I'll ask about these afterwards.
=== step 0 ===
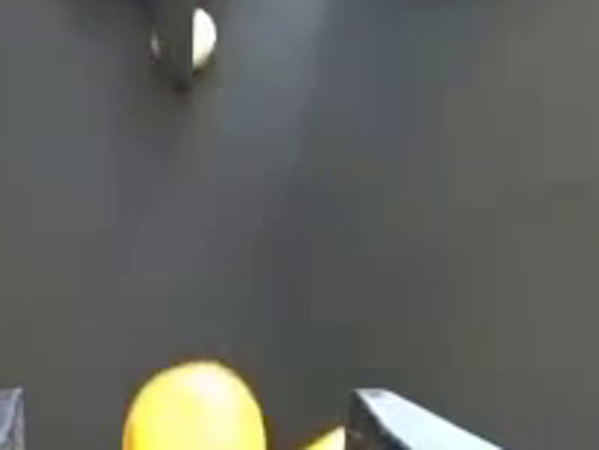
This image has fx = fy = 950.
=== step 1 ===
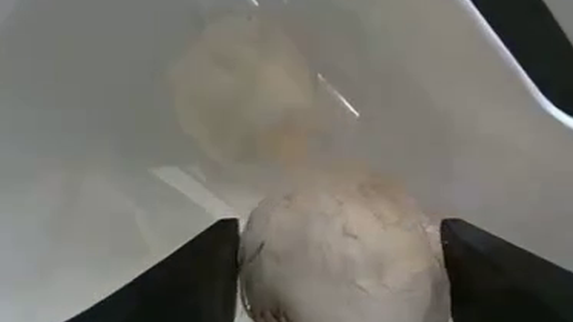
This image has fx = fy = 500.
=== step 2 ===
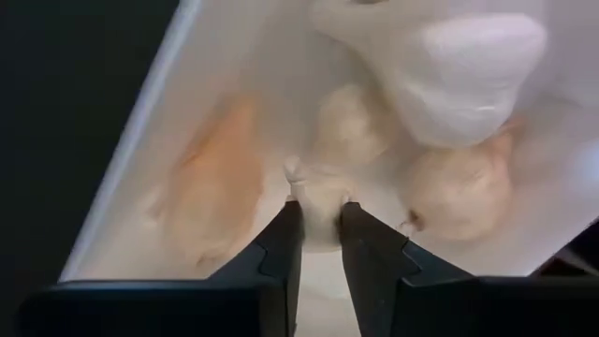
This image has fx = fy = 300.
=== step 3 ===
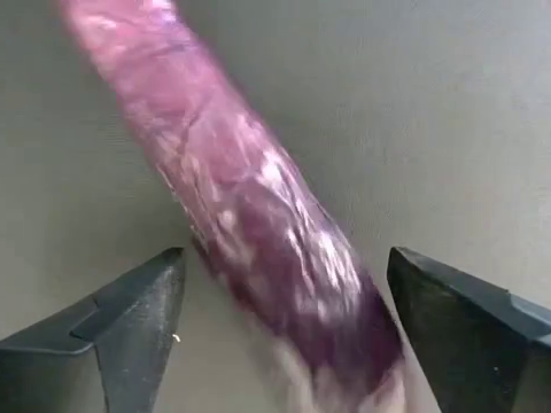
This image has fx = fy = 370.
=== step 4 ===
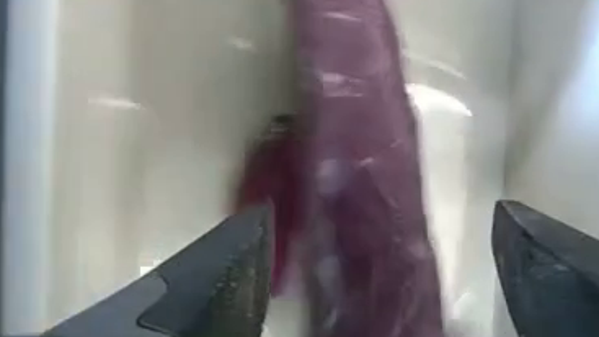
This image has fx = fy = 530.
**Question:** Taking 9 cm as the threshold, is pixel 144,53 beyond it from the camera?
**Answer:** yep

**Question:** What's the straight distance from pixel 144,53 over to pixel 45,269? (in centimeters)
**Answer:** approx. 7.2 cm

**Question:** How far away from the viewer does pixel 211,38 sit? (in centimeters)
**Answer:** approx. 16.7 cm

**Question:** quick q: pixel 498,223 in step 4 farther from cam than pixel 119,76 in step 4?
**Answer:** nope

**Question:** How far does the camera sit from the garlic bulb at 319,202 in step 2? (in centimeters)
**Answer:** approx. 10.9 cm

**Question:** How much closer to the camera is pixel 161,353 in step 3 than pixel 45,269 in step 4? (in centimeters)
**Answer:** 8.5 cm

